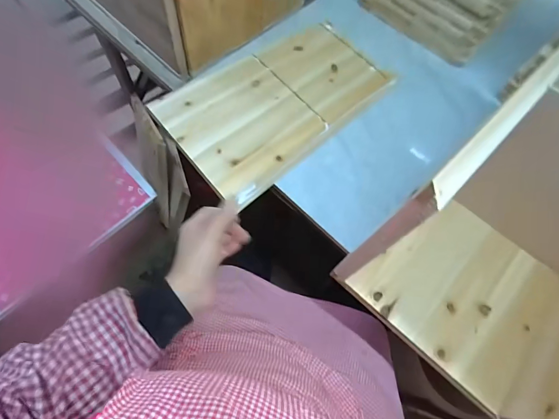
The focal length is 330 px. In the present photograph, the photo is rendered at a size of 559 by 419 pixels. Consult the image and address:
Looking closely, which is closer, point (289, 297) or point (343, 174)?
point (343, 174)

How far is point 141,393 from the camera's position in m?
0.18

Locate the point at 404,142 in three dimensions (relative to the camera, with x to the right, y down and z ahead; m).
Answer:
(0.193, -0.104, 0.523)

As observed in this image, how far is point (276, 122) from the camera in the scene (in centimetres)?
50.7

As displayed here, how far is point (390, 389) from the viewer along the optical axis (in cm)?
51.3

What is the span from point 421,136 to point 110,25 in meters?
0.59

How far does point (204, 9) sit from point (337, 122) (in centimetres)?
26.4

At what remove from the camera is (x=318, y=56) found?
0.57m

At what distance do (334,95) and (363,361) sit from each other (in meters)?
0.43

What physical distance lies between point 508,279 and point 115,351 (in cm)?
47.0

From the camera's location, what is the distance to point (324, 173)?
49.6 cm

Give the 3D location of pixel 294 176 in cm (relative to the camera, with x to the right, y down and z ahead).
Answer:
(2.2, -4.8, 49.0)

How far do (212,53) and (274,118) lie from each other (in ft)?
0.54

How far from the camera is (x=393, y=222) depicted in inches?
10.89

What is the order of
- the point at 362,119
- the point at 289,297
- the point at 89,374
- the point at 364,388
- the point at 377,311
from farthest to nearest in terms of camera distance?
1. the point at 289,297
2. the point at 362,119
3. the point at 364,388
4. the point at 377,311
5. the point at 89,374

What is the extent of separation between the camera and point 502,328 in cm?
44.0

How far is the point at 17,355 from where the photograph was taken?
10.75 inches

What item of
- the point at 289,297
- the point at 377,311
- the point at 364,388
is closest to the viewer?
the point at 377,311

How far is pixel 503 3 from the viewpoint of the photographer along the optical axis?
0.51 metres

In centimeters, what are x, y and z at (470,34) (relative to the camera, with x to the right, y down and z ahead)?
(30.6, -28.2, 55.2)

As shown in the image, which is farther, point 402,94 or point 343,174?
point 402,94

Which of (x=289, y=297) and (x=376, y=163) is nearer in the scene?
(x=376, y=163)

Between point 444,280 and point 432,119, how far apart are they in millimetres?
266
